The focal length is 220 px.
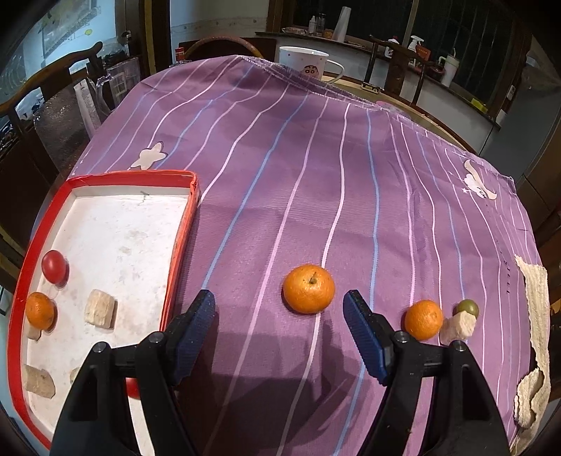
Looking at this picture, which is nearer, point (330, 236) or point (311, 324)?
point (311, 324)

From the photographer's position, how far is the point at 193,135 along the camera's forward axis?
0.803 feet

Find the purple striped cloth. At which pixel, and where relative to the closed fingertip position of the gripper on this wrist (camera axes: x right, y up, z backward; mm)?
[316,168], offset (42, 110, -104)

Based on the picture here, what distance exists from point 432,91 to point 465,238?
57.70 inches

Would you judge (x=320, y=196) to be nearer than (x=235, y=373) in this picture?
No

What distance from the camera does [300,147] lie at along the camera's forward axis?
0.256 m

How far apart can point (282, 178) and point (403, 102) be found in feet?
2.383

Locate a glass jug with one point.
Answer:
[116,84]

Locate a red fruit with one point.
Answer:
[53,266]

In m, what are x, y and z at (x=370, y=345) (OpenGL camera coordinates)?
(0.037, -0.045, -0.075)

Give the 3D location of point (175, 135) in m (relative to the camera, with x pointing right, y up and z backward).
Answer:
(-0.141, 0.135, -0.244)

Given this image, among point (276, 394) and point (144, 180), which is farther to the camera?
point (144, 180)

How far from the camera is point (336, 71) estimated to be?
1104 millimetres

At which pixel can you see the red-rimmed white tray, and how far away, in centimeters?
(182, 232), 14.2 centimeters

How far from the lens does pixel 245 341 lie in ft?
0.437

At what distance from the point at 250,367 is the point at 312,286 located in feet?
0.228

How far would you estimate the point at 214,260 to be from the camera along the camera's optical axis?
16.3 centimetres

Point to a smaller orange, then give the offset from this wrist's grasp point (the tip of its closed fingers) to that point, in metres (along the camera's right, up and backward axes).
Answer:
(423, 320), offset (0.109, -0.029, 0.003)

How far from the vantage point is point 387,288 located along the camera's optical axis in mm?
164

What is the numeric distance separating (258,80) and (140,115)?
223mm

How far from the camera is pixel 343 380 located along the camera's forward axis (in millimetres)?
124

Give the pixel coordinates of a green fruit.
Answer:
[467, 308]

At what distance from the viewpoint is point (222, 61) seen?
0.293 m
